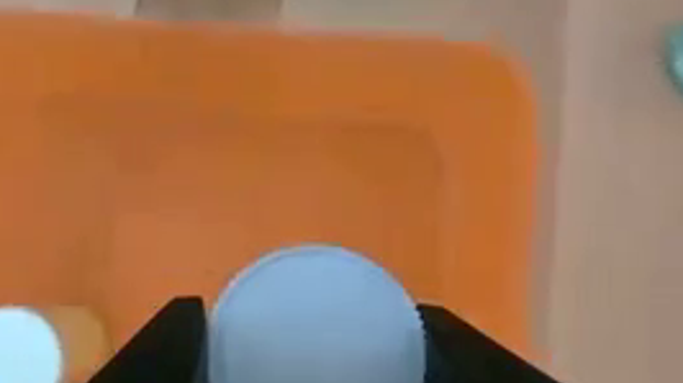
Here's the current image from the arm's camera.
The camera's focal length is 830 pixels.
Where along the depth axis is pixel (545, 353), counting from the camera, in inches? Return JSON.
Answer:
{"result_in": 10.6}
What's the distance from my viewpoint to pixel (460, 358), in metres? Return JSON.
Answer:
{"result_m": 0.086}
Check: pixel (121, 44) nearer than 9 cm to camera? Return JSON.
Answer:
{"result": false}
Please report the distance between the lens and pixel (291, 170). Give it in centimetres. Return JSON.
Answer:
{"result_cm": 27.0}
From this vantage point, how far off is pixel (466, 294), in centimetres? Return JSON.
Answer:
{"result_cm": 26.9}
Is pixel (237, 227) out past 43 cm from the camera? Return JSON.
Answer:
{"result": false}
